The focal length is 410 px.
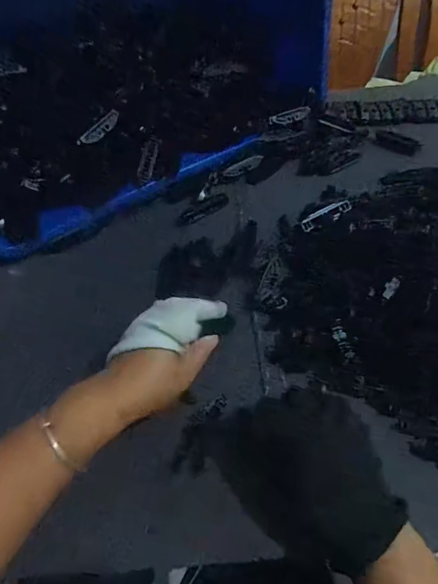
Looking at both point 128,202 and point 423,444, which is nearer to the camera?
point 423,444

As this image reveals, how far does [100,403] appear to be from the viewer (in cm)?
31.1

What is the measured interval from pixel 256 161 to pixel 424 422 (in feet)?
1.46

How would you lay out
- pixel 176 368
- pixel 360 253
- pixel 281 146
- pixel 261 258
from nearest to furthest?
pixel 176 368, pixel 360 253, pixel 261 258, pixel 281 146

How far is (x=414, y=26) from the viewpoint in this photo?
134.5cm

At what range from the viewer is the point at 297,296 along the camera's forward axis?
0.46 m

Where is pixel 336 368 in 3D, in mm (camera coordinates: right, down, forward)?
(111, 72, 390)

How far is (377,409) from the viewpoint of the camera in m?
0.37

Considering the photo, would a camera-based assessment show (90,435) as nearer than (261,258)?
Yes

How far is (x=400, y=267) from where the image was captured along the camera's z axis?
0.42 m

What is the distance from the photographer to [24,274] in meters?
0.52

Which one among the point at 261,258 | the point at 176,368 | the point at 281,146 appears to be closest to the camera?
the point at 176,368

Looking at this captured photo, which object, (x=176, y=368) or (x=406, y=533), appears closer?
(x=406, y=533)

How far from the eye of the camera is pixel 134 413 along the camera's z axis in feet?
1.05

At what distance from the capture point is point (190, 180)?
0.62 metres

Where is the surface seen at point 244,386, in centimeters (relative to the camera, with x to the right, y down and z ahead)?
(2.5, 9.2, 40.1)

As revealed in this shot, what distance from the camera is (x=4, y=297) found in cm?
50.5

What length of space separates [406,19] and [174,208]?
1.26m

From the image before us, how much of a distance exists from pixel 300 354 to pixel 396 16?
142.7cm

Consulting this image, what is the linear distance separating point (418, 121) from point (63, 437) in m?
0.73

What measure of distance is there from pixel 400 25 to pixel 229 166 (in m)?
1.14

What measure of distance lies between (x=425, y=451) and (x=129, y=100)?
0.62 m

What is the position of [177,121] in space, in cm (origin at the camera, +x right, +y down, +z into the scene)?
(-7.1, -29.2, 70.7)
